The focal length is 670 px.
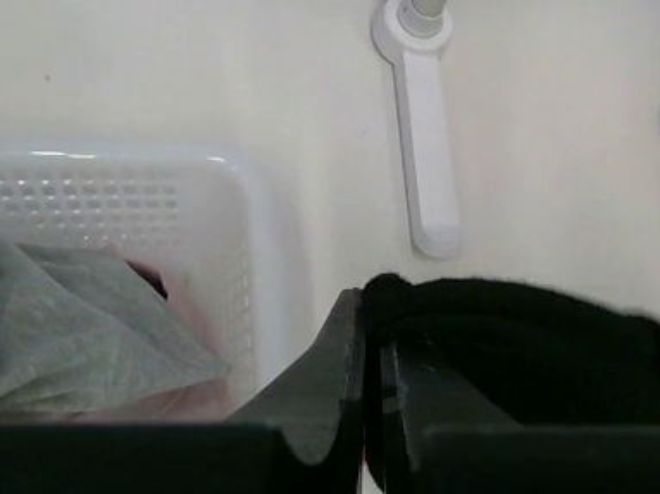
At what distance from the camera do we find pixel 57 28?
0.48 metres

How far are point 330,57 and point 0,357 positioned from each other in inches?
12.50

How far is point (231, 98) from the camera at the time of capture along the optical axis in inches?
19.19

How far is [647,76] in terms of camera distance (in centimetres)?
55.6

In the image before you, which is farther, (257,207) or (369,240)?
(369,240)

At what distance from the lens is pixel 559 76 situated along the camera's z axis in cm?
54.1

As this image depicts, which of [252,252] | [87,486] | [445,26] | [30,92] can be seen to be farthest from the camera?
[445,26]

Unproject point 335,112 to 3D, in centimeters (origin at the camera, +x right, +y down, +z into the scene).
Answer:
(0.4, -10.0, 49.7)

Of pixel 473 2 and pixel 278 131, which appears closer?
pixel 278 131

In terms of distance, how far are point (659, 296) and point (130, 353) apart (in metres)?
0.39

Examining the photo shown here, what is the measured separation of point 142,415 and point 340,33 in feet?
1.07

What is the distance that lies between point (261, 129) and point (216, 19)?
0.10 metres

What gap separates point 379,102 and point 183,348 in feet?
0.82

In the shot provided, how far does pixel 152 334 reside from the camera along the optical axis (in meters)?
0.34

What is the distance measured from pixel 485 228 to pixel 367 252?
9.1 cm

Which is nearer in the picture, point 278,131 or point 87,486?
point 87,486

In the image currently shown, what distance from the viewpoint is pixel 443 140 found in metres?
0.48

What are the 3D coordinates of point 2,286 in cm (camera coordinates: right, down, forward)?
(-15.1, 1.8, 32.5)

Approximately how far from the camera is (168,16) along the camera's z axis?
499 millimetres

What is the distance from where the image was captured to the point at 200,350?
359 millimetres

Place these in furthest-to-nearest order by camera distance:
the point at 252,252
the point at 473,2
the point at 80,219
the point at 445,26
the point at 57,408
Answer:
the point at 473,2, the point at 445,26, the point at 80,219, the point at 252,252, the point at 57,408

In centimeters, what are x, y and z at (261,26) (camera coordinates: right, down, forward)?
(-5.2, -16.7, 50.9)

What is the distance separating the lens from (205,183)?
371mm
